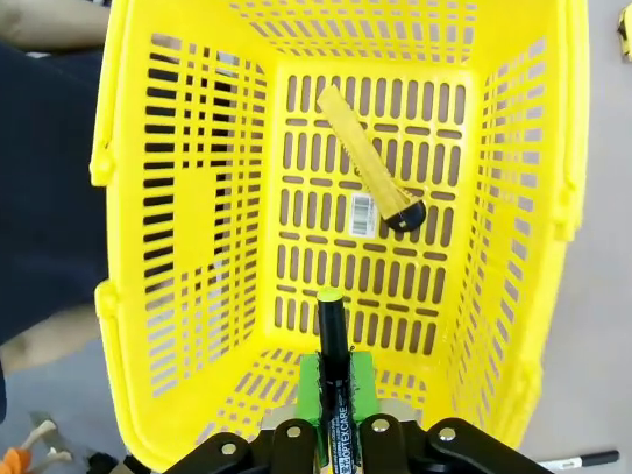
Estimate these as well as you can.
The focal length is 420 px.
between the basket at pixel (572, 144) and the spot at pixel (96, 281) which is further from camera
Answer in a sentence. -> The spot at pixel (96, 281) is deeper.
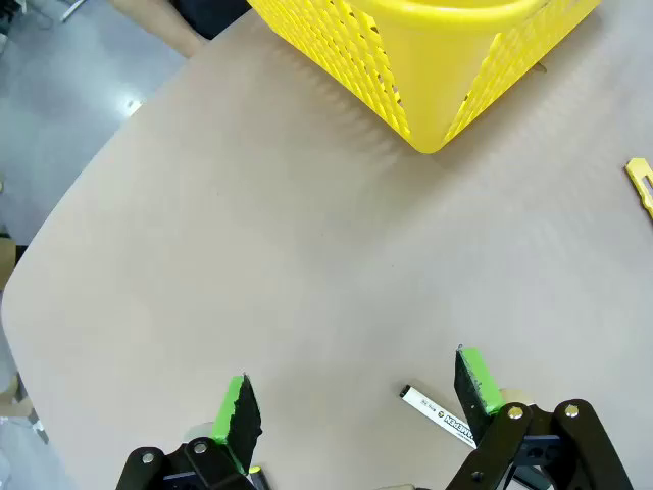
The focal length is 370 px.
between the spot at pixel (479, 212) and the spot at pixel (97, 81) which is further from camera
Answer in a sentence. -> The spot at pixel (97, 81) is deeper.
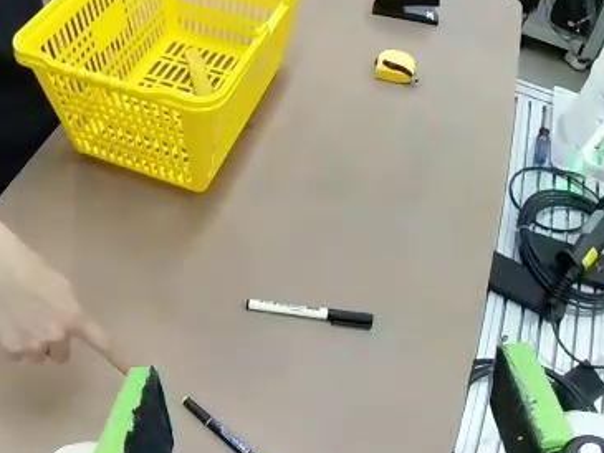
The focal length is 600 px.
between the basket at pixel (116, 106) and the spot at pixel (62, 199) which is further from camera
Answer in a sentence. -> The spot at pixel (62, 199) is deeper.
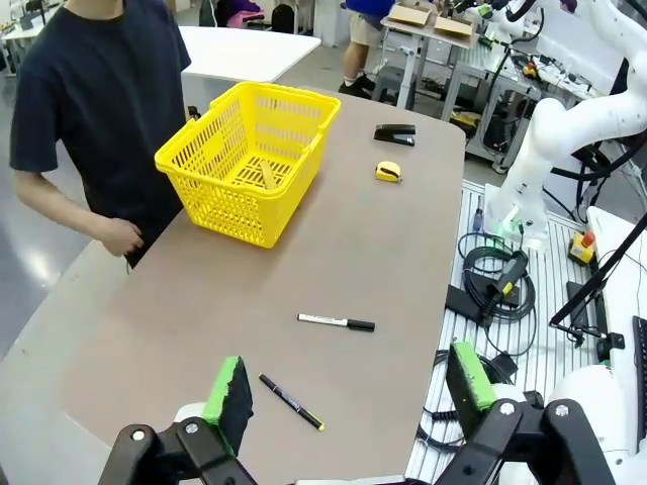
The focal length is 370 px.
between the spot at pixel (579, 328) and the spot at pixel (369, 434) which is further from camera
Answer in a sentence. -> The spot at pixel (579, 328) is deeper.
